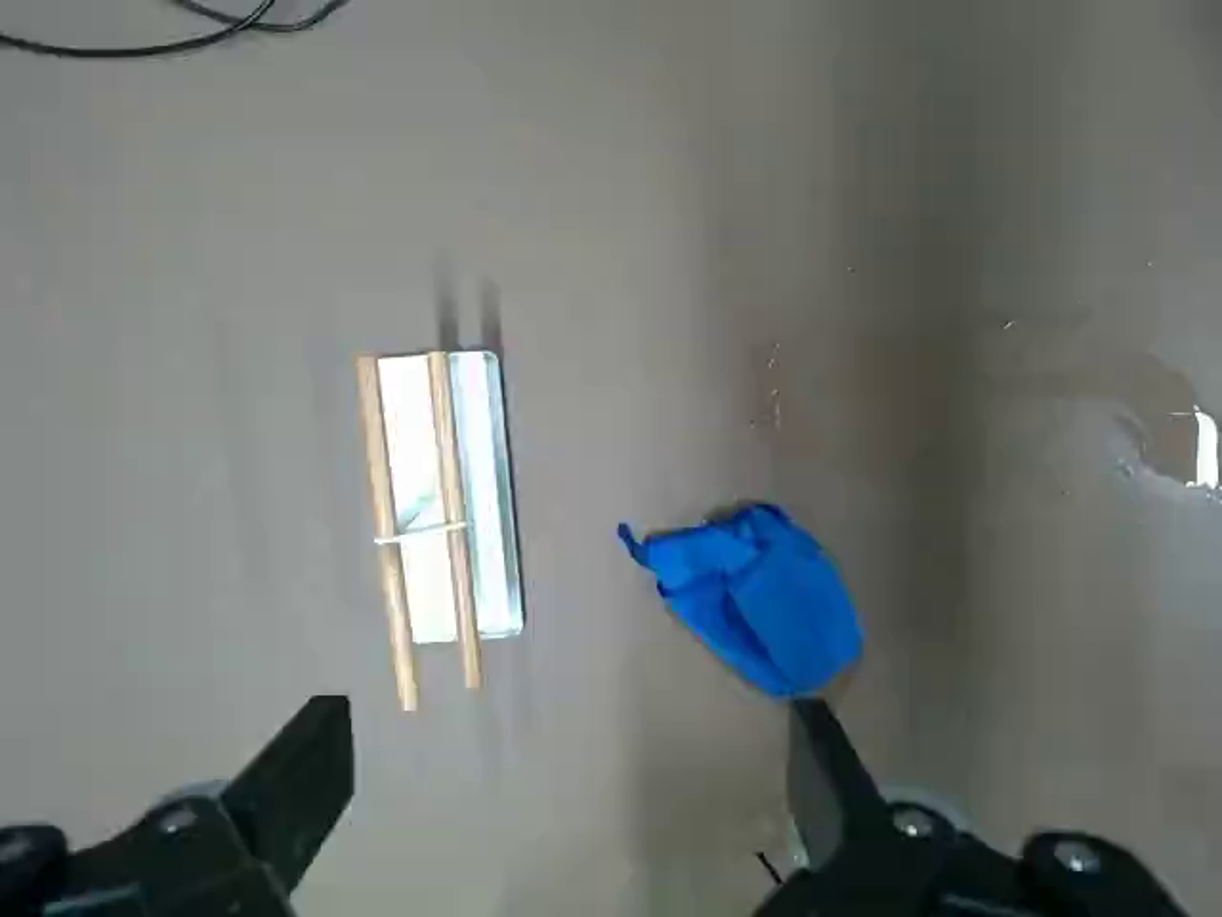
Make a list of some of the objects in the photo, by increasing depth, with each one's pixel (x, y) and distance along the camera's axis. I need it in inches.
1. wooden stick: [390, 556], 21.8 in
2. wooden stick: [438, 363], 21.9 in
3. blue fabric bag: [751, 583], 23.8 in

